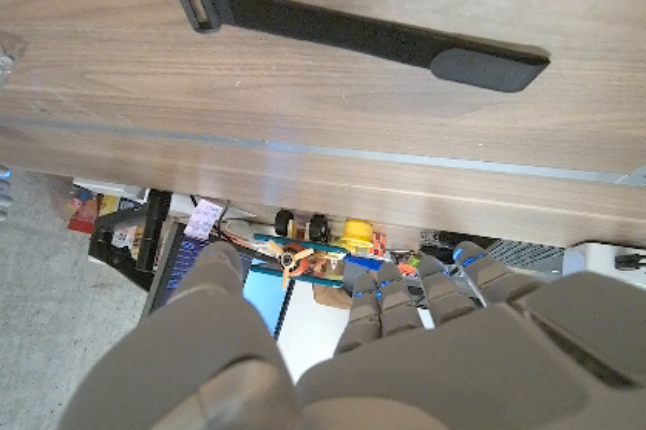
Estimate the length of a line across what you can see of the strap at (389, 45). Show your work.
Real size ≈ 20.0 cm
Endpoints: (180, 0), (535, 77)
Size in the image = √((535 − 180)² + (77 − 0)²) = 363 px
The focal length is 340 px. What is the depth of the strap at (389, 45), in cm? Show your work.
Distance from the camera = focal length × real size / size in the image = 340 × 20.0 / 363 = 18.7 cm
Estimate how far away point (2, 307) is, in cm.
98.4
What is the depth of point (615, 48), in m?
0.168
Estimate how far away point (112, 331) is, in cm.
138.1
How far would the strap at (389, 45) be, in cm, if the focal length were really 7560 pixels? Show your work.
Distance from the camera = focal length × real size / size in the image = 7560 × 20.0 / 363 = 416.5 cm
